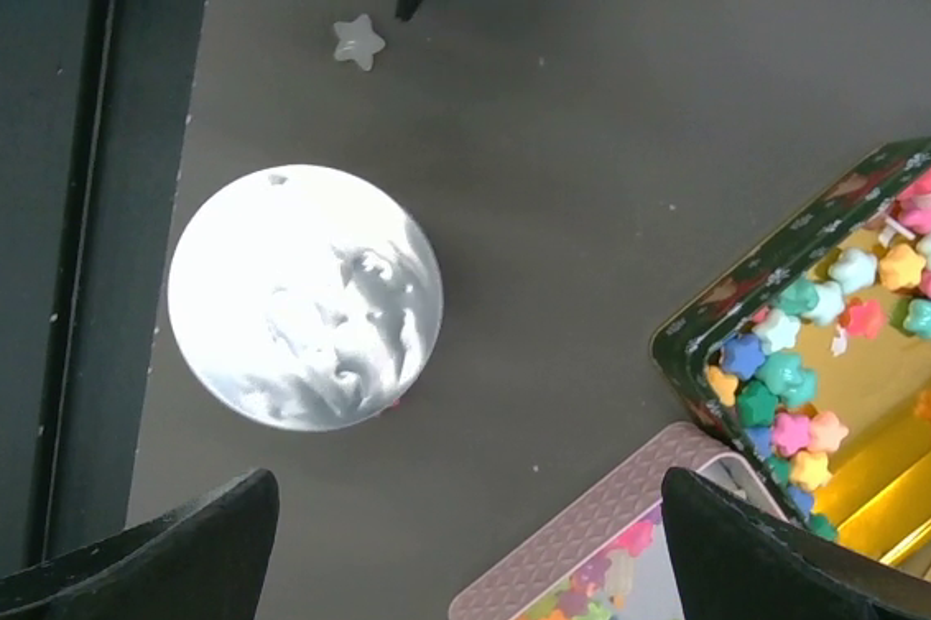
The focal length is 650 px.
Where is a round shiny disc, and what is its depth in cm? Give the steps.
Location: (305, 285)
Edge pixels: (181, 236), (426, 359)
Apparent size = sqrt((426 - 181)^2 + (359 - 236)^2) = 274 px
Real size: about 8.2 cm
Depth = focal length * real size / apparent size = 650 * 8.2 / 274 = 19.5 cm
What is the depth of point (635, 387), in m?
0.338
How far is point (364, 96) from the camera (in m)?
0.282
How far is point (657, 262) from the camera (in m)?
0.324
